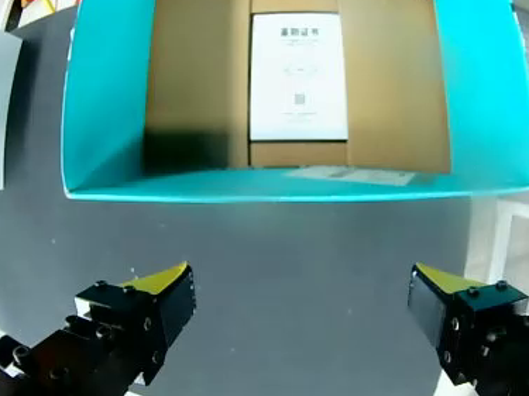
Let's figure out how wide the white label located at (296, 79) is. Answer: 11.4 centimeters.
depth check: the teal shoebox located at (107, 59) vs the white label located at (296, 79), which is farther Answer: The white label.
